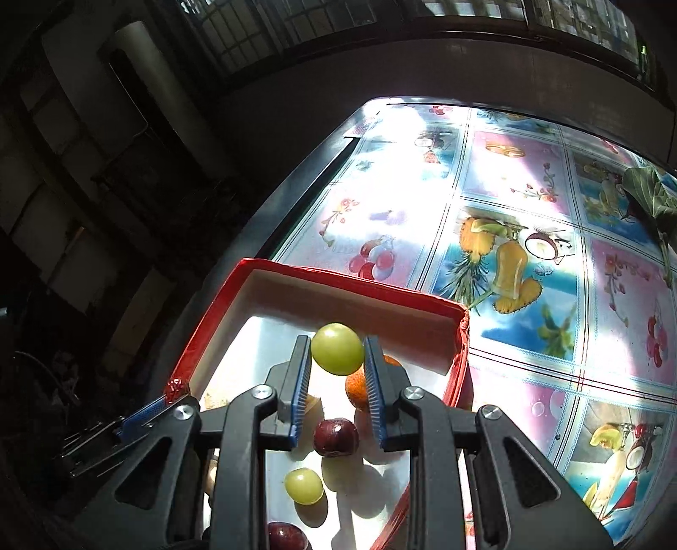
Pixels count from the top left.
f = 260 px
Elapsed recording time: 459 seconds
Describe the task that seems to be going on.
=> The gripper seems to be picking up or placing small fruit at a red-rimmed box.
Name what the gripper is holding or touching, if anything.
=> The gripper is holding a round green fruit that looks like a grape between its fingertips.
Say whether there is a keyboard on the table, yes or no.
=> No, there is no keyboard on the table.
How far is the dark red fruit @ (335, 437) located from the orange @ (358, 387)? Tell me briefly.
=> Somewhere around 3.3 cm.
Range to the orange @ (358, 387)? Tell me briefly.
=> The depth is 13.4 cm.
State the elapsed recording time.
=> The elapsed recording time is 459 seconds.
